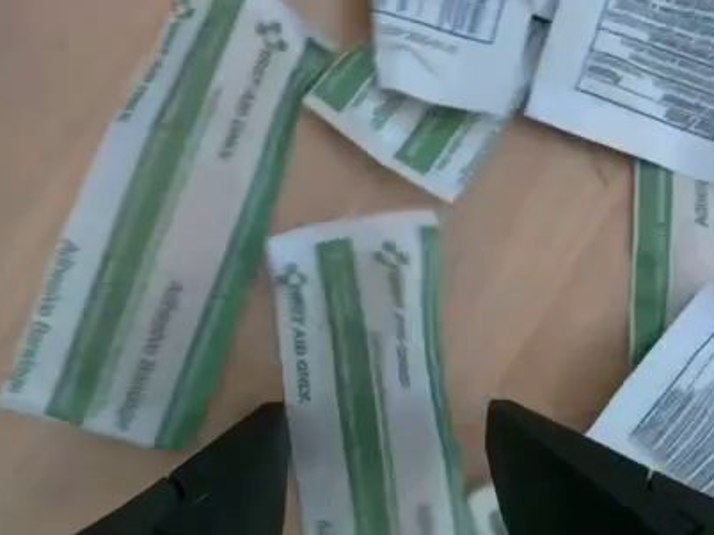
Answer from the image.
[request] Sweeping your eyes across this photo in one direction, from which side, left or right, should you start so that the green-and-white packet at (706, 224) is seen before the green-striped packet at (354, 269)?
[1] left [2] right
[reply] [2] right
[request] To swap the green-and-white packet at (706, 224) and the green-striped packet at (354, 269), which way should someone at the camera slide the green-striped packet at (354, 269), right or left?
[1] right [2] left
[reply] [1] right
